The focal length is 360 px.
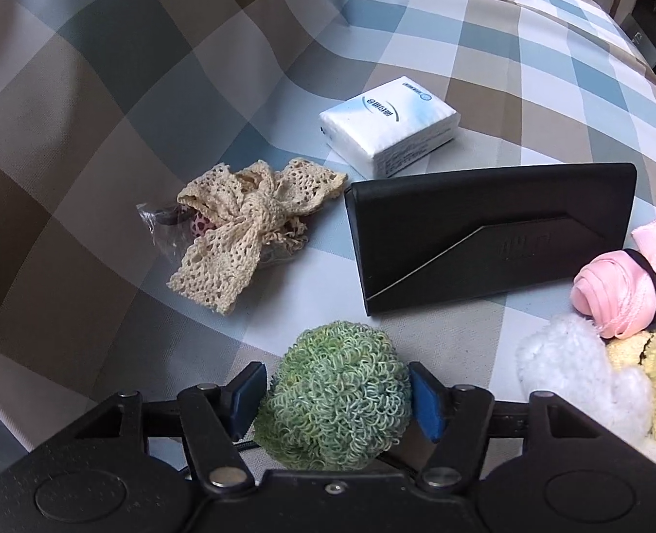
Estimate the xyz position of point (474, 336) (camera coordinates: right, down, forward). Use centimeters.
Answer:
(7.4, 3.5, 17.2)

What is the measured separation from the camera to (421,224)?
0.152m

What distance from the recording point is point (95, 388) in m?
0.146

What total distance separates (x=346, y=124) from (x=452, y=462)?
0.188 m

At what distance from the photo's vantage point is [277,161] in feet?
0.748

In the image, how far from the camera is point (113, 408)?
0.080 m

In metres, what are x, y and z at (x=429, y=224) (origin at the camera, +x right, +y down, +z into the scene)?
(0.044, -0.018, 0.153)

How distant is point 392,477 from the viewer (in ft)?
0.194

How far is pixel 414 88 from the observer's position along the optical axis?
0.702 ft

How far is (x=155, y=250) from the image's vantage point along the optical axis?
0.577ft

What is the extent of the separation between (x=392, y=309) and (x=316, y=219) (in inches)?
2.75

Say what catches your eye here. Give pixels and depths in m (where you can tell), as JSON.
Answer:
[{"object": "black folded case", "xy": [489, 236], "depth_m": 0.154}, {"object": "lace bow", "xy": [246, 226]}, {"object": "green curly scrub ball", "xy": [333, 401], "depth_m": 0.114}, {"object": "white tissue packet", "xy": [389, 124], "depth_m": 0.200}, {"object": "checked cloth", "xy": [90, 115], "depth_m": 0.131}, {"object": "pink roll", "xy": [640, 285], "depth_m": 0.129}]

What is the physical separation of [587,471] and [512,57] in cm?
35.2

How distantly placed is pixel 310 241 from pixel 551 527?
0.584 feet

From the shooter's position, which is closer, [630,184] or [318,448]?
[318,448]

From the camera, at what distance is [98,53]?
0.126 m

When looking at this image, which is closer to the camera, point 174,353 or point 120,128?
point 120,128

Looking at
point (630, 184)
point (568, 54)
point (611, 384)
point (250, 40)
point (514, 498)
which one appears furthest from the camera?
point (568, 54)
